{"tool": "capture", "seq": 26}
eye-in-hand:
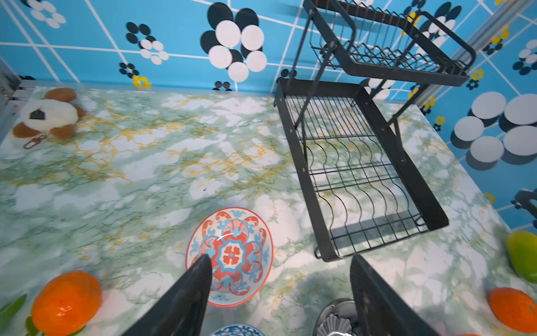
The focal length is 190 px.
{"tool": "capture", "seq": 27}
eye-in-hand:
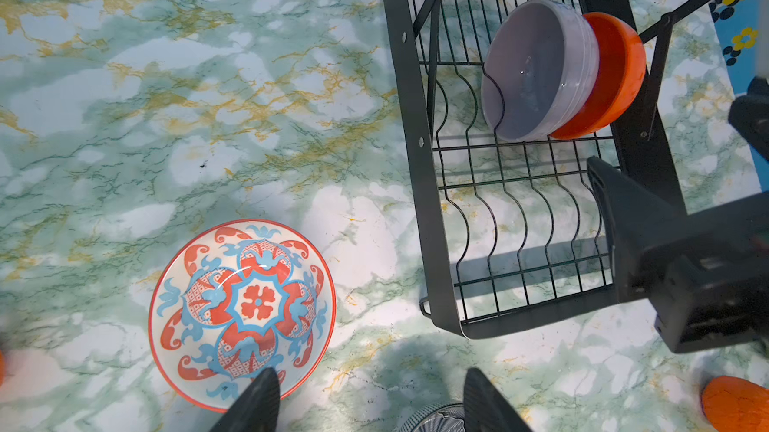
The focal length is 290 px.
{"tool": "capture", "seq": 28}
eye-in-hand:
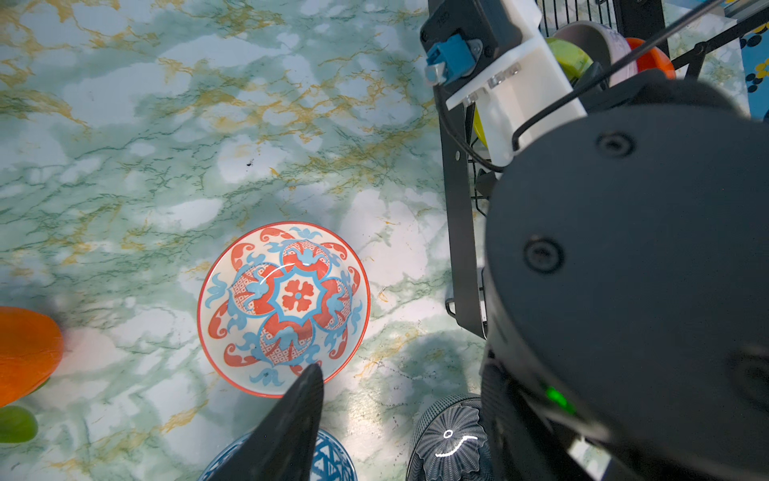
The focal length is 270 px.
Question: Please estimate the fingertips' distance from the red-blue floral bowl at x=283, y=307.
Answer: ~18.8 centimetres

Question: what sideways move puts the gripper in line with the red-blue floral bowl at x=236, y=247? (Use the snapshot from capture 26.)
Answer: 6.9 centimetres to the left

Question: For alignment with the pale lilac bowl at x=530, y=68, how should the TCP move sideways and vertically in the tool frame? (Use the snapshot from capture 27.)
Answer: 16.9 centimetres to the right; 8.3 centimetres up

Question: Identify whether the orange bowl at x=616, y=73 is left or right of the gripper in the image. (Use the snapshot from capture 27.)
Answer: Right

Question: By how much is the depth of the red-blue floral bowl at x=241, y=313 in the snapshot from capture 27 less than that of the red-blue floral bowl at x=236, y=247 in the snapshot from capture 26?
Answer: 7.2 centimetres

